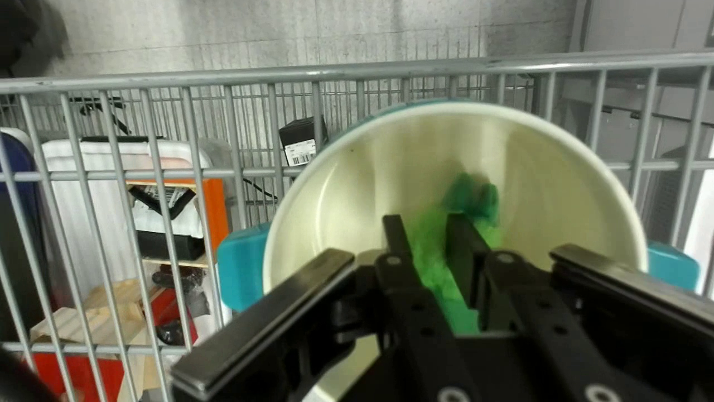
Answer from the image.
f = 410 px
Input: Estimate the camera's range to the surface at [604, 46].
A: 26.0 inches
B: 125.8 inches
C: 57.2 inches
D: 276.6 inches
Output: A
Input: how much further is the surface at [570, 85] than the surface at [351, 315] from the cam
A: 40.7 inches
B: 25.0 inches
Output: B
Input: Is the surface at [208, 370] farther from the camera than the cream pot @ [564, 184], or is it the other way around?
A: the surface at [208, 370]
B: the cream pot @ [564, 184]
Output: B
